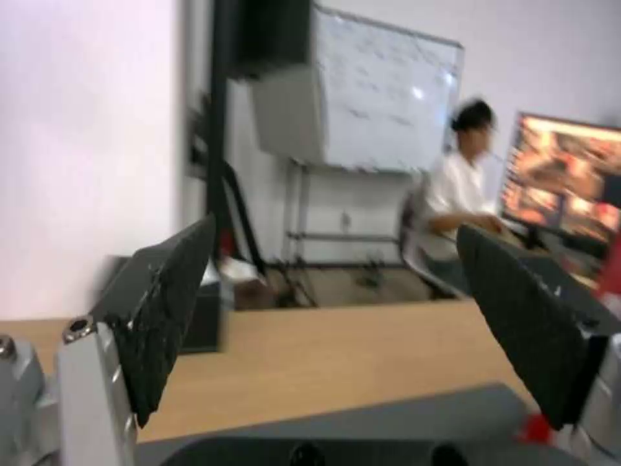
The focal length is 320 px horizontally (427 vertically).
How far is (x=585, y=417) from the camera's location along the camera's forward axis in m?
0.07

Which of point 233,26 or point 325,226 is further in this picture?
point 325,226

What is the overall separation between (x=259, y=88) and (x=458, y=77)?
232.5 centimetres

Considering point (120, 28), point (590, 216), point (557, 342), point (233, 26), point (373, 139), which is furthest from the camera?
point (373, 139)

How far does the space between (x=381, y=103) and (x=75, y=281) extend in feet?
9.13

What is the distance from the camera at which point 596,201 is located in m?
1.28

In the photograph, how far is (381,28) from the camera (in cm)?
277.4

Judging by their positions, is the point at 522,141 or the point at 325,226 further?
the point at 325,226

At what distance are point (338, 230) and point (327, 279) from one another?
1.326 ft

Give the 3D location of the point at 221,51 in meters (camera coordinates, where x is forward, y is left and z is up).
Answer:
(0.688, 0.194, 0.297)

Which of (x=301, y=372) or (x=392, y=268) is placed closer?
(x=301, y=372)

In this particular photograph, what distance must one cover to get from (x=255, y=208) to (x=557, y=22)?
3.50 m

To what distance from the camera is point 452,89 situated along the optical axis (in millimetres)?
3160

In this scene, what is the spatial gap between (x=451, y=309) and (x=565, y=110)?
13.045 ft

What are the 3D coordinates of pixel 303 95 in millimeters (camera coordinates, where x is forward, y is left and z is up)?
(1613, 35, 525)

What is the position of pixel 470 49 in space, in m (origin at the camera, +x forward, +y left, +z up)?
(3.122, -1.605, 1.367)

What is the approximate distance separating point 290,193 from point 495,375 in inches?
99.92

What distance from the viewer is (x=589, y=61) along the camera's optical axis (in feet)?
11.69

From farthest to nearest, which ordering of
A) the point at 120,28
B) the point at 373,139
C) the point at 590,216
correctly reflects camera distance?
the point at 373,139 → the point at 590,216 → the point at 120,28

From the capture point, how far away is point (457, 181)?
6.570ft

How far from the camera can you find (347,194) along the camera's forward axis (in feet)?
10.53

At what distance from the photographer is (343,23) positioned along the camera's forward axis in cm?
265.6

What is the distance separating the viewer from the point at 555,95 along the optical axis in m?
3.54
